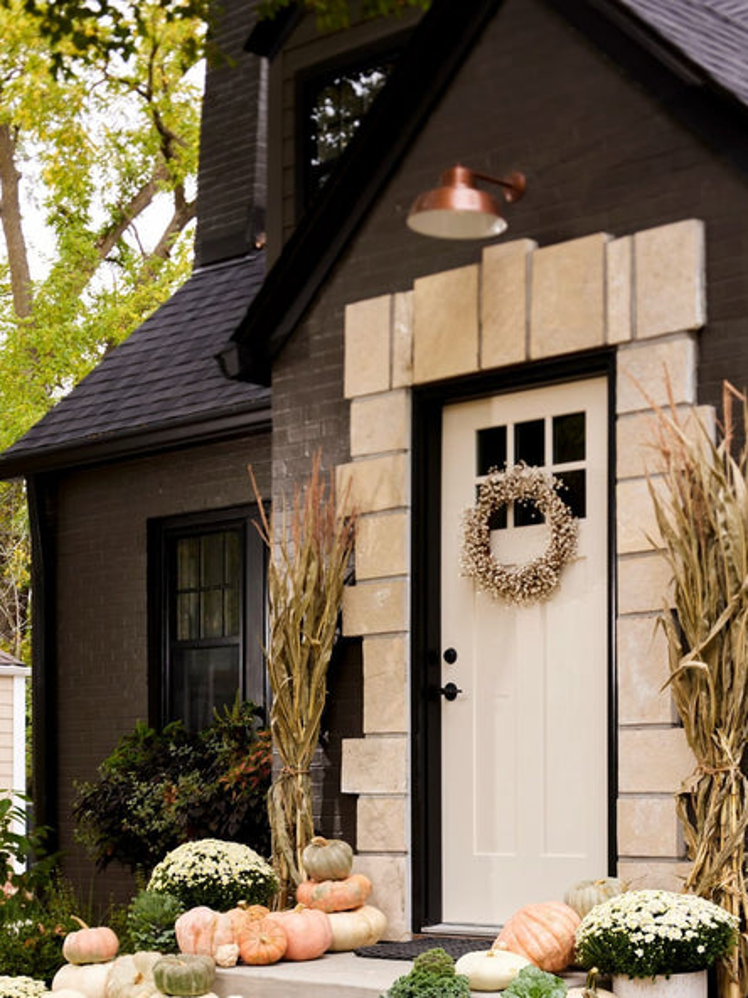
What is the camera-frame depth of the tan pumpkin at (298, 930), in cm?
722.7
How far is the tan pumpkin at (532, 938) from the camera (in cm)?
644.5
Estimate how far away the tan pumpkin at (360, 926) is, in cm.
748.4
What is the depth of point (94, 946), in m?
7.281
